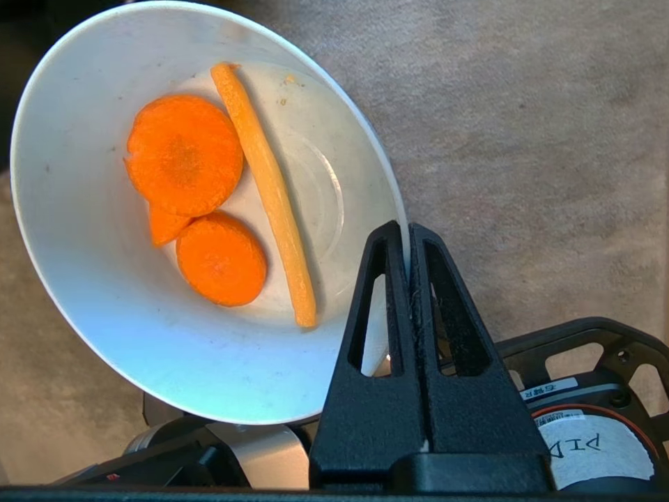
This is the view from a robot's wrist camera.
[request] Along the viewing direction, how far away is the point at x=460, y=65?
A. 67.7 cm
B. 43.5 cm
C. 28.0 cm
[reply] A
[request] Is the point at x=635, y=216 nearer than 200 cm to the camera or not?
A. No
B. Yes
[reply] B
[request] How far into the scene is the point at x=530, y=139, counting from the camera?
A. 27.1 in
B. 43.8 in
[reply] A
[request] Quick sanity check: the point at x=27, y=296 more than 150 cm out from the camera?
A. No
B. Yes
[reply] A
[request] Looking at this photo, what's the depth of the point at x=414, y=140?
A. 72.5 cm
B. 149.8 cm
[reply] A
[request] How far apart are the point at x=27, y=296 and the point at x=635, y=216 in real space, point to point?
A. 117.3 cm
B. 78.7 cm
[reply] A
